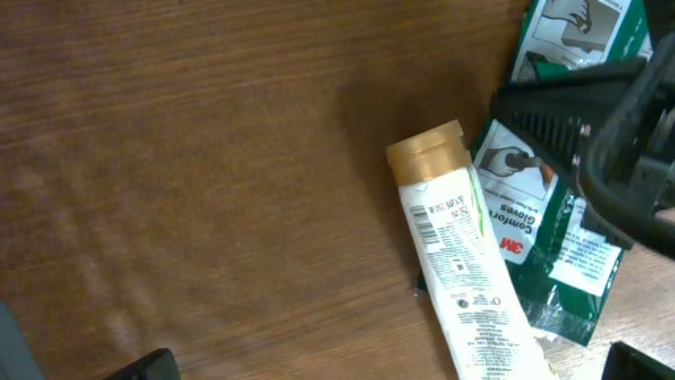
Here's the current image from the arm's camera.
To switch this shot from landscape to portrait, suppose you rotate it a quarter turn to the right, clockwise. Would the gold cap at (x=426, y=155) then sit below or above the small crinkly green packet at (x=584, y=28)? Above
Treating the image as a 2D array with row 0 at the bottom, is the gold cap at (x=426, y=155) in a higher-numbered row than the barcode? Yes
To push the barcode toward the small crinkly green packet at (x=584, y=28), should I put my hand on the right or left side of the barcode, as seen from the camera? Left
